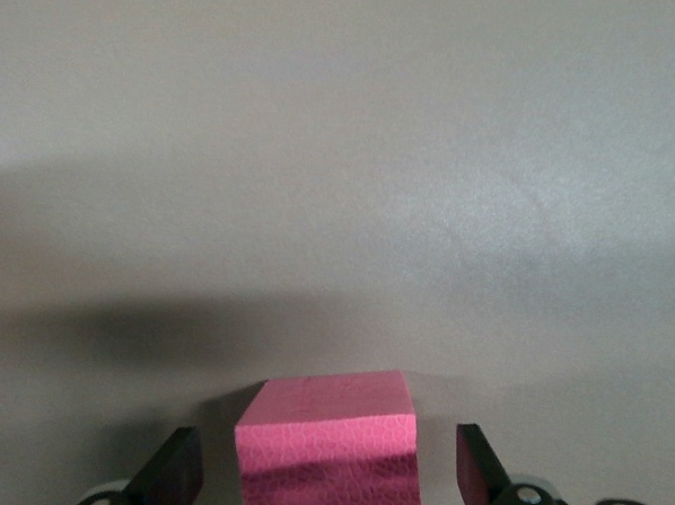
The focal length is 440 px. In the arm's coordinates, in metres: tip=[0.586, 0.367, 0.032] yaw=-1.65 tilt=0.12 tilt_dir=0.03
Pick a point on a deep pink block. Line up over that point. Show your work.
Deep pink block: at (330, 457)
Where the gripper would land: (330, 431)
Offset right in the image ~ 0.002 m
Offset up in the image ~ 0.001 m
Image right, in the arm's axes = (cos(yaw), sin(yaw)) = (cos(-1.65), sin(-1.65)) = (-0.079, -0.997)
Image up, in the arm's axes = (-sin(yaw), cos(yaw)) = (0.997, -0.079)
Move = offset right * image right + offset up * image up = 0.002 * (-0.079, -0.997) + 0.001 * (0.997, -0.079) = (0.001, -0.002) m
New position = tip + move = (0.586, 0.367) + (0.001, -0.002) = (0.587, 0.365) m
Distance to move = sqrt(0.001**2 + (-0.002)**2) = 0.002 m
Lined up already (within 0.02 m)? 0.002 < 0.02, so yes
